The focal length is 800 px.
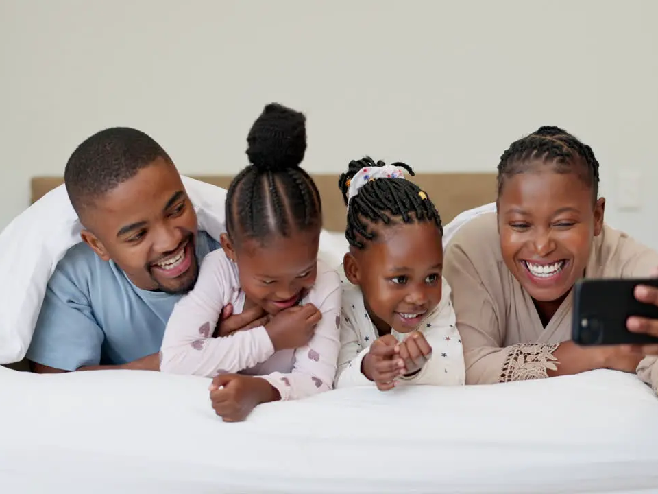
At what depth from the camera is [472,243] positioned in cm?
155

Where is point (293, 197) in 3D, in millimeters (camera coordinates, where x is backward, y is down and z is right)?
(-1313, -81, -58)

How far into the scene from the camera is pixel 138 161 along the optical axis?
1.43 metres

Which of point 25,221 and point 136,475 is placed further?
point 25,221

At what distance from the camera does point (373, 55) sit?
102 inches

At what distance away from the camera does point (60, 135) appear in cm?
265

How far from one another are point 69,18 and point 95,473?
187 centimetres

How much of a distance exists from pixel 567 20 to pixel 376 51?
2.04 ft

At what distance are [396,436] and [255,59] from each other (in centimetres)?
175

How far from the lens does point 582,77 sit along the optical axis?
2.58 m

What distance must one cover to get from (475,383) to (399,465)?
0.97 ft

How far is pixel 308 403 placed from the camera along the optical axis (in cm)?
119

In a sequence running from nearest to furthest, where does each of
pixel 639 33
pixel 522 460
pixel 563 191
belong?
pixel 522 460 → pixel 563 191 → pixel 639 33

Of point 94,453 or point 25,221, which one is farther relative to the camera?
point 25,221

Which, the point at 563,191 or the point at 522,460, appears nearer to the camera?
the point at 522,460

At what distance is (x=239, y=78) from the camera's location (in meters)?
2.61

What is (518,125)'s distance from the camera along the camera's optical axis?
2.60 metres

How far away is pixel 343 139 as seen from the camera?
103 inches

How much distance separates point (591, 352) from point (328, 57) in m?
1.57

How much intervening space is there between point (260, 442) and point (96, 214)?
0.54 meters

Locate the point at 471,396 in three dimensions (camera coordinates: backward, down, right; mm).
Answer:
(-1185, 223, 212)

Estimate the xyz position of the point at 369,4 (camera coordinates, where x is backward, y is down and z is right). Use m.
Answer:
(-2.57, -0.78, 0.13)

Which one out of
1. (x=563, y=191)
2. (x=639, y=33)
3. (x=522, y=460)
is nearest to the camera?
(x=522, y=460)
